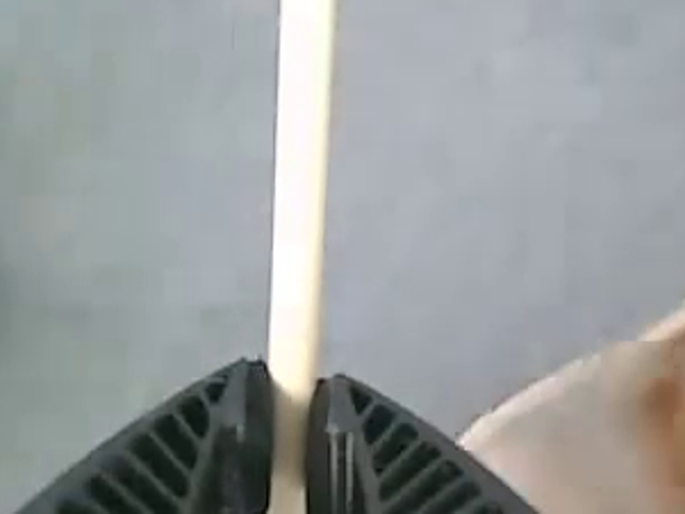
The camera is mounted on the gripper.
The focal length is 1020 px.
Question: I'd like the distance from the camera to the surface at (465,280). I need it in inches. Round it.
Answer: 14 inches.

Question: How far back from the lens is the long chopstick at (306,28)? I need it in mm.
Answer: 118 millimetres.

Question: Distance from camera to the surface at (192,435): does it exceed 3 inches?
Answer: Yes.

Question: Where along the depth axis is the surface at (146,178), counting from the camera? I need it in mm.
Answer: 348 millimetres.

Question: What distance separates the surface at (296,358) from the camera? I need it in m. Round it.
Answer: 0.13 metres.

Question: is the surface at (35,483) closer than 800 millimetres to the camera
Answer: Yes.

